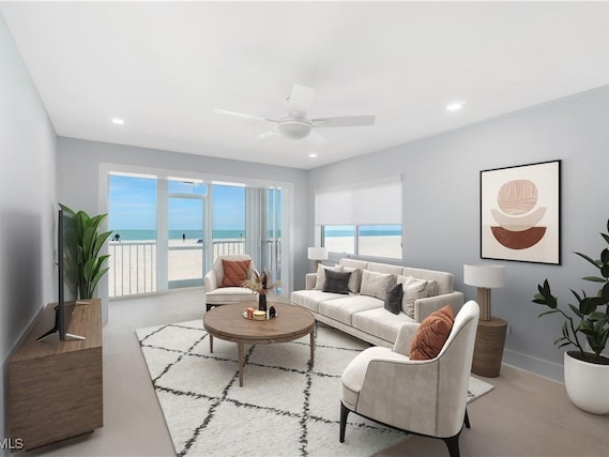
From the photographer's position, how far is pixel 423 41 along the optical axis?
198 centimetres

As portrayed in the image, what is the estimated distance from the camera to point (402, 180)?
14.2 ft

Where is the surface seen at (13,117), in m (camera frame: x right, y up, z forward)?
(-1.82, 0.69, 1.84)

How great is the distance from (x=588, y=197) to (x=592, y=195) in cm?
3

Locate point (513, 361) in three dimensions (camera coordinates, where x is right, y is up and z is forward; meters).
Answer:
(2.09, -1.33, 3.17)

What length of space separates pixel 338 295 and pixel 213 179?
281cm

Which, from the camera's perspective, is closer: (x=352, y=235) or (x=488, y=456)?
(x=488, y=456)

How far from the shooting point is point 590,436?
213 cm

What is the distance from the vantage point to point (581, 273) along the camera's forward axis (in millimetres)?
2790

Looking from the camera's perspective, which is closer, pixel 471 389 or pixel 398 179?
pixel 471 389

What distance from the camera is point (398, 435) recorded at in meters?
2.06

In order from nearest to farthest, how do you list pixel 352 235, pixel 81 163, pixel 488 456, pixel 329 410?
pixel 488 456, pixel 329 410, pixel 81 163, pixel 352 235

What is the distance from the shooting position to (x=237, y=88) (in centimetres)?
257

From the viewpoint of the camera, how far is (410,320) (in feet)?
10.7

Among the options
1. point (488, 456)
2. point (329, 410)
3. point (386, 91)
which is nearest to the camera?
point (488, 456)

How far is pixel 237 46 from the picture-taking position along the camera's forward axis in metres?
2.00

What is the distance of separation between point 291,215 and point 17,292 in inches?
173

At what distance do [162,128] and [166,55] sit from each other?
5.72 ft

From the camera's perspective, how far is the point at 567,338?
8.64 ft

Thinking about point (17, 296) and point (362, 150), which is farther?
point (362, 150)

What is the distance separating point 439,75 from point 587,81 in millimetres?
1234

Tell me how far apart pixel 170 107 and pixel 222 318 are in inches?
85.5

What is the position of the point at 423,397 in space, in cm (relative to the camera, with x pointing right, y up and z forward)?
(66, -95, 175)
